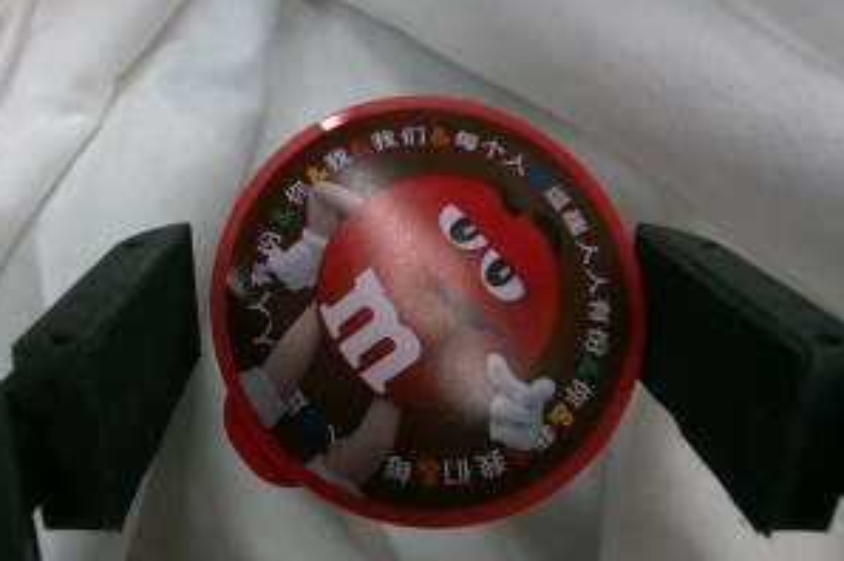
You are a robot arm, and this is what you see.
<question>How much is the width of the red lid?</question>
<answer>Around 6.2 cm, I'd say.</answer>
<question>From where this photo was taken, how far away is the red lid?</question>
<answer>Around 8.7 cm.</answer>
